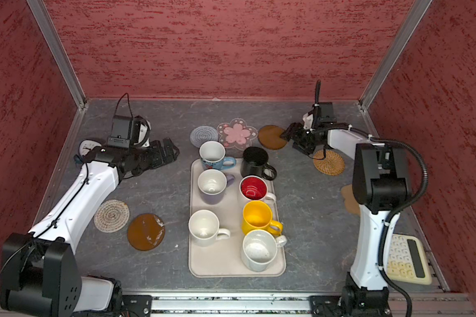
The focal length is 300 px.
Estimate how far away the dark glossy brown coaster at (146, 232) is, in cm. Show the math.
True span ≈ 11.8 cm
Endpoints: (126, 232), (166, 232)
Apparent span = 166 − 126 = 40 px
Distance = focal length × true span ÷ apparent span = 300 × 11.8 ÷ 40 = 88.5 cm
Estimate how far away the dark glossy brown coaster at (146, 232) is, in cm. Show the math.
True span ≈ 10.9 cm
Endpoints: (146, 213), (146, 251)
Apparent span = 251 − 213 = 38 px
Distance = focal length × true span ÷ apparent span = 300 × 10.9 ÷ 38 = 86.1 cm
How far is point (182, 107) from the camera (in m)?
1.227
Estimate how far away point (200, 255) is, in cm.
85.0
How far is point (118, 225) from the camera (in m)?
0.899
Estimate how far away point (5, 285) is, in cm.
42.6
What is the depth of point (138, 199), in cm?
96.5
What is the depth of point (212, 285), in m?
0.805
